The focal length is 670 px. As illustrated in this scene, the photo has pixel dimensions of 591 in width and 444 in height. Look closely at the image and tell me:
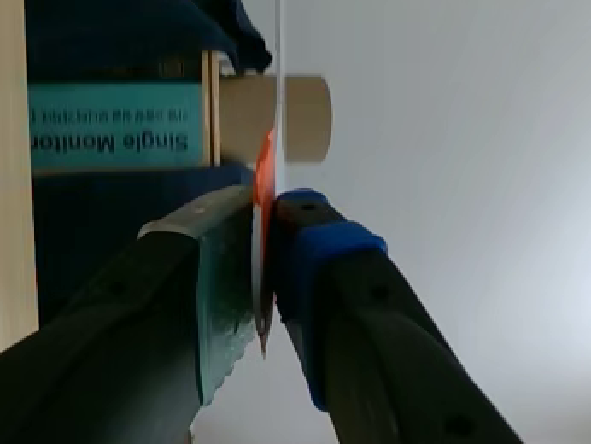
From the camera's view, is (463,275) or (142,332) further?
(463,275)

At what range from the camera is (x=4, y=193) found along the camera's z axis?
40.3 cm

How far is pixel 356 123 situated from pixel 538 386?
124.5 centimetres

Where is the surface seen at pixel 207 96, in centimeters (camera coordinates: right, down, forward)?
(-6.9, -10.0, 53.2)

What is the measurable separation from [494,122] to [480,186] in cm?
17.3

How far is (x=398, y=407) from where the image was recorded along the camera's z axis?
6.9 centimetres

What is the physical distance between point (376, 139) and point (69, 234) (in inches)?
30.09

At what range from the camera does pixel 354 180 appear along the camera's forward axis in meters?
1.274

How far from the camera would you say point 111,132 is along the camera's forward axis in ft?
1.699

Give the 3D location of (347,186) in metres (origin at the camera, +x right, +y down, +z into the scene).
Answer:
(0.102, -0.068, 1.289)

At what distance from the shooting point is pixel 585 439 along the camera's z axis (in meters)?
2.342

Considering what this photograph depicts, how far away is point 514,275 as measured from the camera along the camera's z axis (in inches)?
59.90

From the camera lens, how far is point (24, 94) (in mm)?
429

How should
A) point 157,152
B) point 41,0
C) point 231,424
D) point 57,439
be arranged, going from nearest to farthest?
point 57,439, point 41,0, point 157,152, point 231,424

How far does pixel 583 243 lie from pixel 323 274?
4.759 feet

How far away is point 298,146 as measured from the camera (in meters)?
0.581

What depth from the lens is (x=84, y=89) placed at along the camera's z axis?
50.9 cm

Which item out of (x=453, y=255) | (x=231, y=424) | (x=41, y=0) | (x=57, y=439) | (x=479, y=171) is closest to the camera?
(x=57, y=439)

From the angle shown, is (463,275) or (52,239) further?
(463,275)

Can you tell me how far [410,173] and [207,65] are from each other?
30.75 inches

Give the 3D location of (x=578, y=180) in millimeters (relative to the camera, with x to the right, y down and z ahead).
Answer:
(544, -80, 1254)

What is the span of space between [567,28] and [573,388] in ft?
4.475

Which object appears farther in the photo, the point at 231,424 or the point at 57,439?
the point at 231,424
